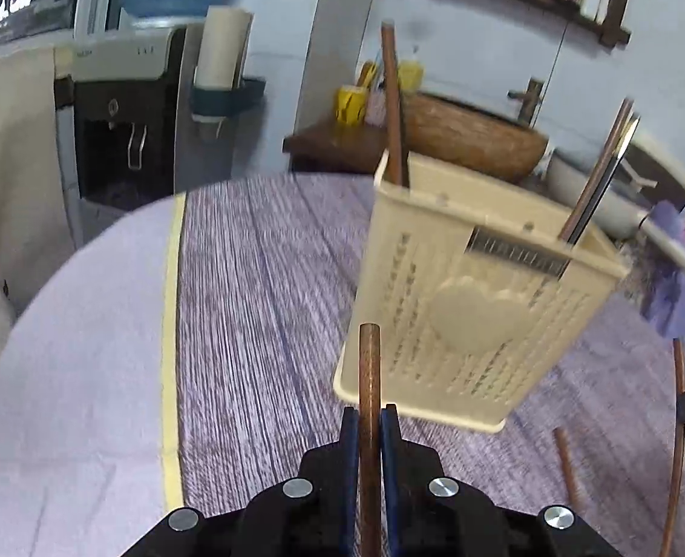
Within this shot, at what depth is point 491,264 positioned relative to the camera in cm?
16.9

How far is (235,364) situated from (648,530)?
362 mm

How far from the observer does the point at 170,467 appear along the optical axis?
0.600 feet

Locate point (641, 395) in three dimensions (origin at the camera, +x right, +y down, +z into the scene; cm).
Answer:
(33.1, 12.0, 29.6)

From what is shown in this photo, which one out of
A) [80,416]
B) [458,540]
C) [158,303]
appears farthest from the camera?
[158,303]

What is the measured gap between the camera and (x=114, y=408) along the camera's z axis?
8.04 inches

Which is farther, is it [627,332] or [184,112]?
[184,112]

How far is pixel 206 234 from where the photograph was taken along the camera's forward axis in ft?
1.26

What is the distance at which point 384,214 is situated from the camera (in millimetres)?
167

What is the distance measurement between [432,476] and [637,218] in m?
0.83

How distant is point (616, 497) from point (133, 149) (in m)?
0.94

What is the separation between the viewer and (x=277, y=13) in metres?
0.69

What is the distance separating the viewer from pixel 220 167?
0.88 metres

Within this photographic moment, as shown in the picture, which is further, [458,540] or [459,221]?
[459,221]

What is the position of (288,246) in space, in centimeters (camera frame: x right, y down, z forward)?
(-5.8, -3.5, 39.7)

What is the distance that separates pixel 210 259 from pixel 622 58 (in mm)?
1272

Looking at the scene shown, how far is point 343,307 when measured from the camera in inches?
12.98

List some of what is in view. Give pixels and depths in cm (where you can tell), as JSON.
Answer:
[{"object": "water dispenser", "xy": [138, 97]}, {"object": "wooden basin", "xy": [471, 133], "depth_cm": 69.6}, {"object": "cream slotted utensil holder", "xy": [465, 303], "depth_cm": 18.3}, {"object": "round table", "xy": [259, 290], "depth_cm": 33.0}, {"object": "brown chopstick", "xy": [370, 375], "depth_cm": 11.8}, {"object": "loose chopstick", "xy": [568, 469], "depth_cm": 21.8}]
